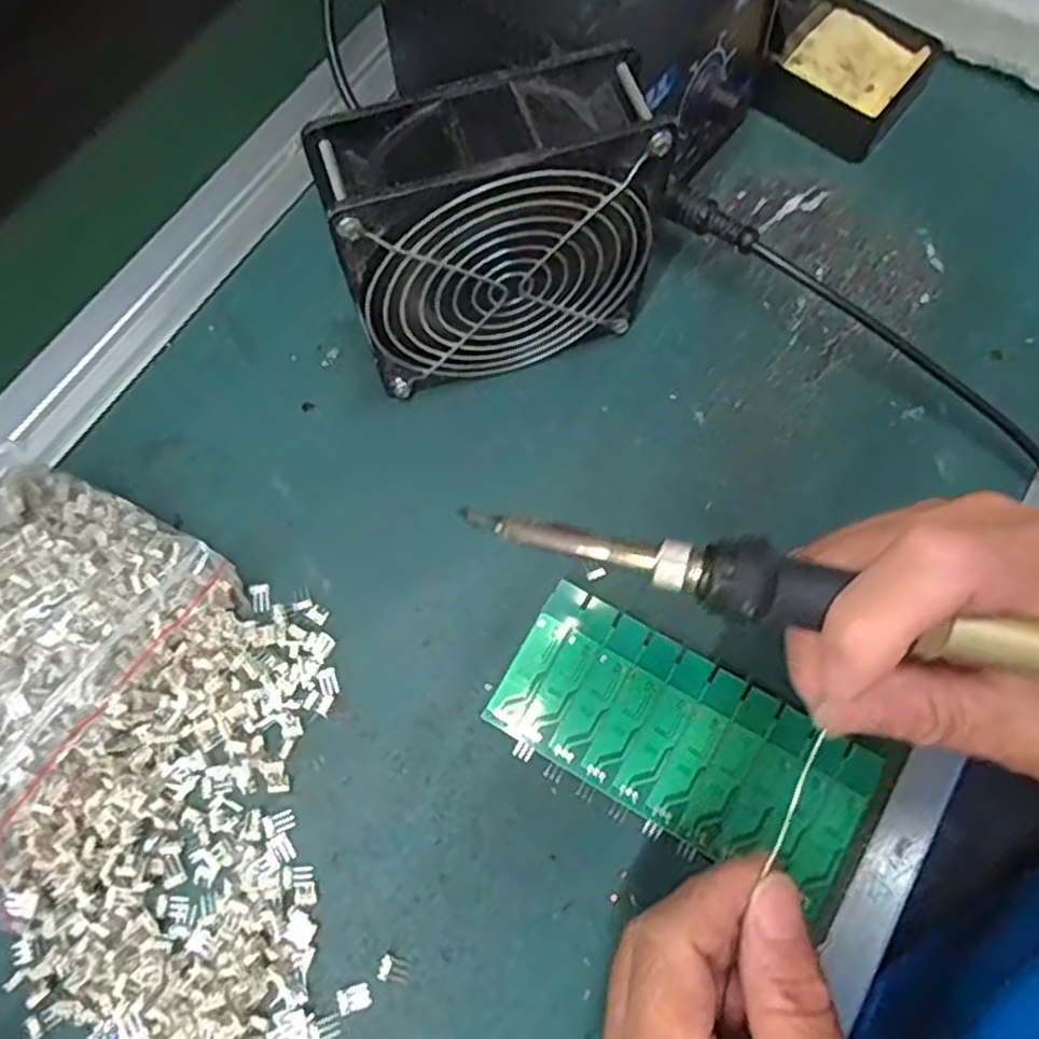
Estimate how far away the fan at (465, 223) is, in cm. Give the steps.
Opposite edges: (329, 233), (674, 136)
Physical size ~ 14.1 cm
Apparent size = sqrt((674 - 329)**2 + (233 - 136)**2) = 358 px
Focal length ~ 740 px
Distance from the camera = focal length * physical size / apparent size = 740 * 14.1 / 358 = 29.1 cm
